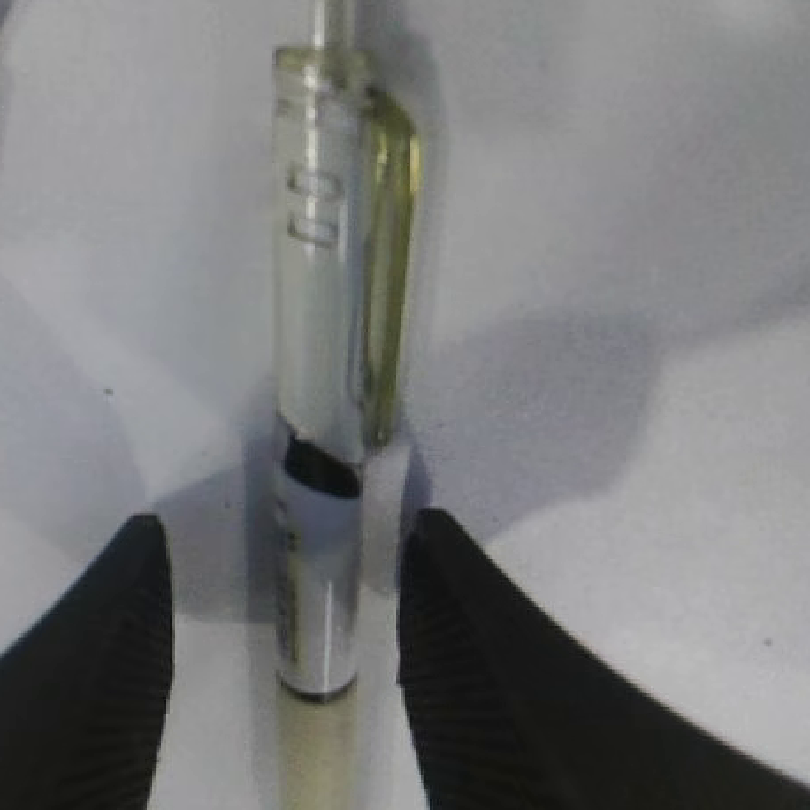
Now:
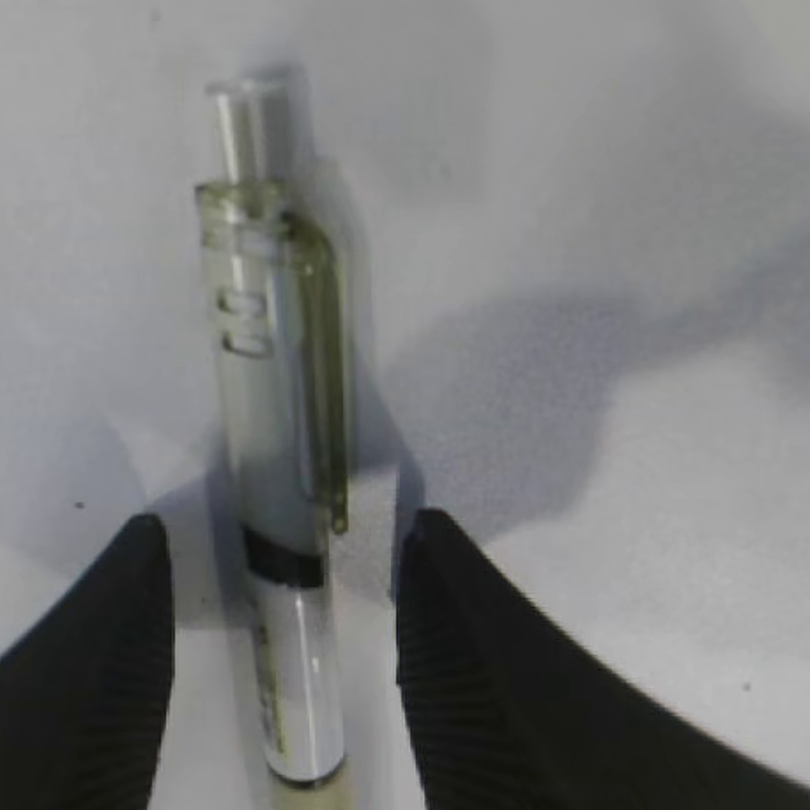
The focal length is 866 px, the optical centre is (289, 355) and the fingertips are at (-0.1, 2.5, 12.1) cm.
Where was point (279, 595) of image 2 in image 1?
[310, 504]
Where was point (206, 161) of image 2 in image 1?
[289, 22]
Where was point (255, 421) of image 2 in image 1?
[312, 316]
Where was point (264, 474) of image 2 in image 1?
[314, 375]
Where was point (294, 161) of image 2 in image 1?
[384, 33]
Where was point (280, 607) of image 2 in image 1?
[309, 517]
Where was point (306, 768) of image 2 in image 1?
[318, 681]
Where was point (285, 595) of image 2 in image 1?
[317, 504]
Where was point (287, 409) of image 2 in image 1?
[346, 307]
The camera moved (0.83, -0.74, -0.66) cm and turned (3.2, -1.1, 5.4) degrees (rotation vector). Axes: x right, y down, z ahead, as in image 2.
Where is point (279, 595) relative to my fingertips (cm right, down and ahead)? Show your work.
In image 1: (310, 504)
Lens distortion: small
With the camera's turn undone = (310, 504) rotated by (-3.2, 1.1, -5.4) degrees = (343, 551)
Disparity in x = 343 - 279 = 64 px
Pixels from centre = 343 - 289 = 54 px
Depth = (focal length · move right - pixels from centre · move ahead) / disparity = (866 · 0.83 - 54 · (-0.66)) / 64 = (718.78 - (-35.64)) / 64 = 754.42 / 64 = 11.8 cm
Right of the camera = (x - centre x) · depth / focal length = (279 - 289) · 11.8 / 866 = -0.1 cm
Down from the camera = (y - centre y) · depth / focal length = (595 - 355) · 11.8 / 866 = 3.3 cm
Offset = (right, down, depth) - fingertips = (-0.1, 3.3, 11.8) - (-0.1, 2.5, 12.1) = (0.0, 0.8, -0.3) cm
Is that point where the fingertips would close? yes
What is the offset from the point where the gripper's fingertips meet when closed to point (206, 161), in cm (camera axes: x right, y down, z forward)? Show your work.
In image 1: (289, 22)
Lens distortion: small
With the camera's turn undone = (289, 22) rotated by (-3.2, 1.1, -5.4) degrees = (277, 77)
Disparity in y = 77 - 161 = -84 px
Pixels from centre = 77 - 355 = -278 px
Depth = (focal length · move down - pixels from centre · move ahead) / disparity = (866 · (-0.74) - (-278) · (-0.66)) / (-84) = (-640.84 - 183.48) / (-84) = -824.32 / (-84) = 9.8 cm
Right of the camera = (x - centre x) · depth / focal length = (206 - 289) · 9.8 / 866 = -0.9 cm
Down from the camera = (y - centre y) · depth / focal length = (161 - 355) · 9.8 / 866 = -2.2 cm
Offset = (right, down, depth) - fingertips = (-0.9, -2.2, 9.8) - (-0.1, 2.5, 12.1) = (-0.8, -4.7, -2.3) cm
Is that point where the fingertips would close? no
